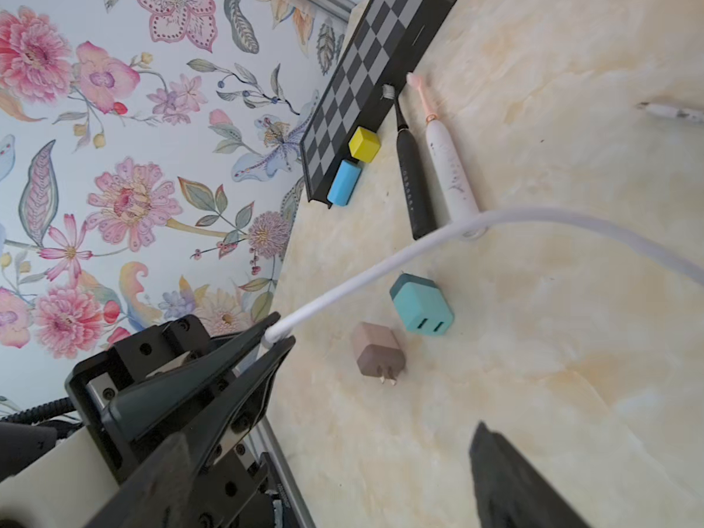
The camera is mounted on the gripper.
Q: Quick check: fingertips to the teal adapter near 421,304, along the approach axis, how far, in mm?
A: 206
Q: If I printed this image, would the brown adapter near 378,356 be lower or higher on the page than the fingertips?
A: higher
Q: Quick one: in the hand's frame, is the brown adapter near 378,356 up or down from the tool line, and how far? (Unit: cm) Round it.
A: down: 17
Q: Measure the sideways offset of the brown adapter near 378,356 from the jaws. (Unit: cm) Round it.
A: right: 4
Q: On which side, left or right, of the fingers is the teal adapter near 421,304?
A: right
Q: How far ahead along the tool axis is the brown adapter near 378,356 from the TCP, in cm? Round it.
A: 22
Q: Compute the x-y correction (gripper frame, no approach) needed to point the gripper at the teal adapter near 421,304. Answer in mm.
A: right: 70, down: 104
